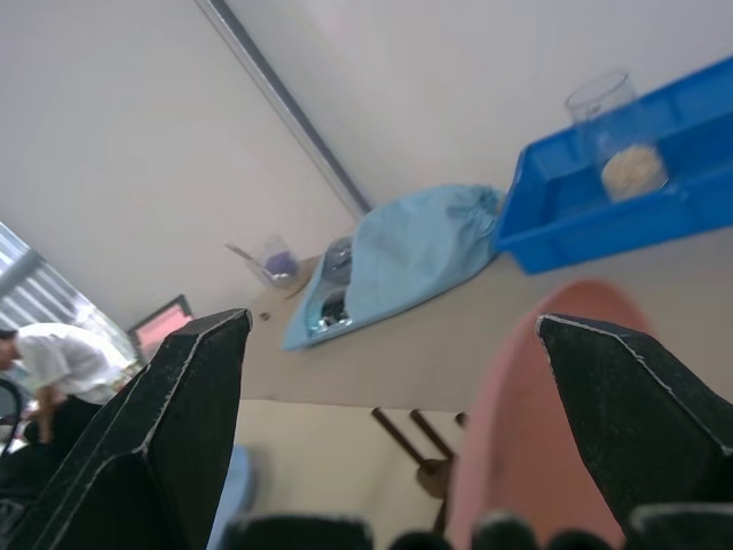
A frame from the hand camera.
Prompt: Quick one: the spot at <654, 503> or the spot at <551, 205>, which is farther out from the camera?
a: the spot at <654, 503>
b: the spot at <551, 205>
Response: b: the spot at <551, 205>

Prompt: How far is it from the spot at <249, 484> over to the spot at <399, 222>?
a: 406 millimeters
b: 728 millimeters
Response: a: 406 millimeters

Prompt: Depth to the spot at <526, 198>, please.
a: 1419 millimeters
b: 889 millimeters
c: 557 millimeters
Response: c: 557 millimeters

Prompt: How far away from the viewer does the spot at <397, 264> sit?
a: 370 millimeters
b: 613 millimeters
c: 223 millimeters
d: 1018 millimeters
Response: b: 613 millimeters

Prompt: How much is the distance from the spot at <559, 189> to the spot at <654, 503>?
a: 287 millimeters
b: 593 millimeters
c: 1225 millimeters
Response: b: 593 millimeters

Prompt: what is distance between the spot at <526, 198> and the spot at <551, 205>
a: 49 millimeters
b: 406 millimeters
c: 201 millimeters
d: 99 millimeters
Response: a: 49 millimeters

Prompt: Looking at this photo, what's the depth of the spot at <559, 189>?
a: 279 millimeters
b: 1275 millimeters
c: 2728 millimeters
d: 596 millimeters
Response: d: 596 millimeters

